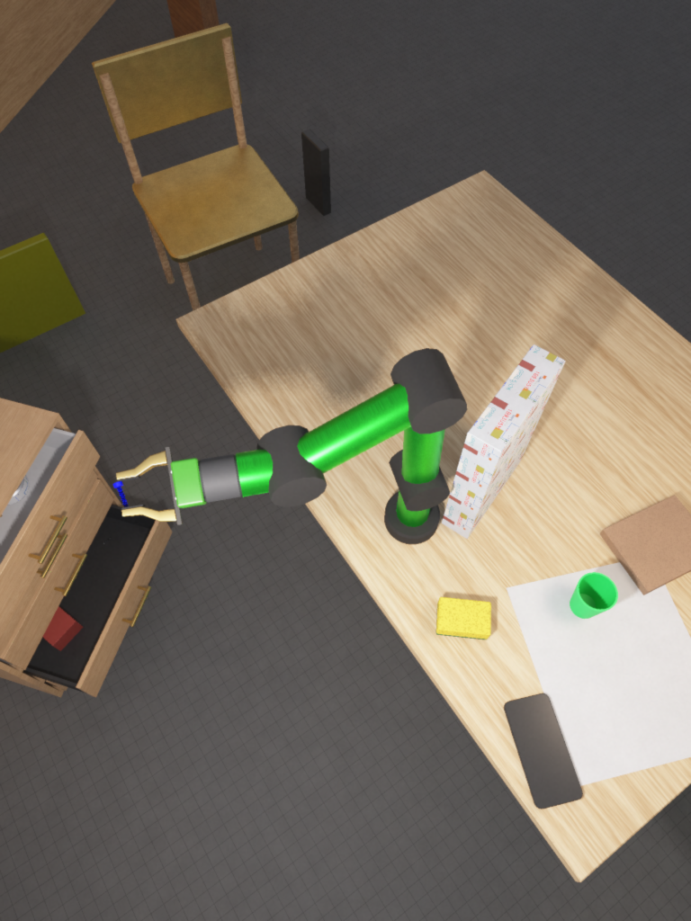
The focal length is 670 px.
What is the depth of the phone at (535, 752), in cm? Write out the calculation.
Physical size: about 7.7 cm
Endpoints: (519, 758), (565, 743)
Apparent size = sqrt((565 - 519)^2 + (758 - 743)^2) = 48 px
Depth = focal length * physical size / apparent size = 670 * 7.7 / 48 = 107.5 cm
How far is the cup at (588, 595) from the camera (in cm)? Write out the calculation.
Physical size: about 7.8 cm
Endpoints: (569, 604), (613, 584)
Apparent size = sqrt((613 - 569)^2 + (604 - 584)^2) = 48 px
Depth = focal length * physical size / apparent size = 670 * 7.8 / 48 = 108.9 cm
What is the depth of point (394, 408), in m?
0.85
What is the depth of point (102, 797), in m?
1.74
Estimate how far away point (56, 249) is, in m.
2.72
